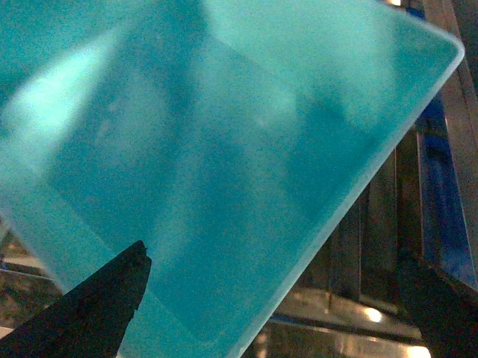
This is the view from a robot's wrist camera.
**Is the turquoise bin less than 3 inches from where the fingers end? Return a boolean.**
false

